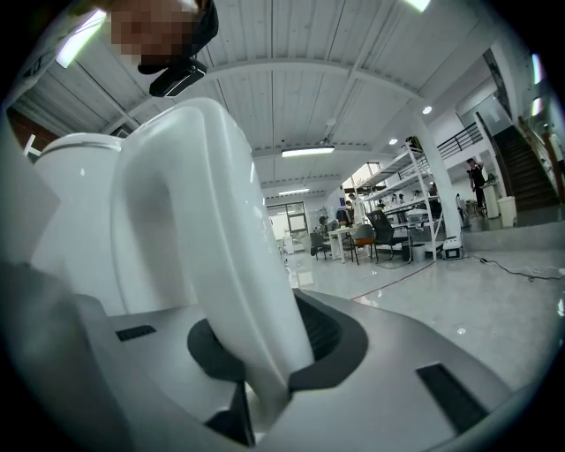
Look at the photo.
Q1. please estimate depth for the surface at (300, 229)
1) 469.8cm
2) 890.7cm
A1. 1

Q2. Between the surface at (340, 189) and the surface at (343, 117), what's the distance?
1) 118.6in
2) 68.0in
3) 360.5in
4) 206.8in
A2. 1

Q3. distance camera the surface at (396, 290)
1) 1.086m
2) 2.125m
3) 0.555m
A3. 1

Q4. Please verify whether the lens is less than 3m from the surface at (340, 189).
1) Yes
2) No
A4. 2

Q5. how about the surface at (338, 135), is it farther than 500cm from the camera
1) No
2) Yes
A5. 1

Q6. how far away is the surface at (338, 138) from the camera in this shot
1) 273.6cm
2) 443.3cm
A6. 1

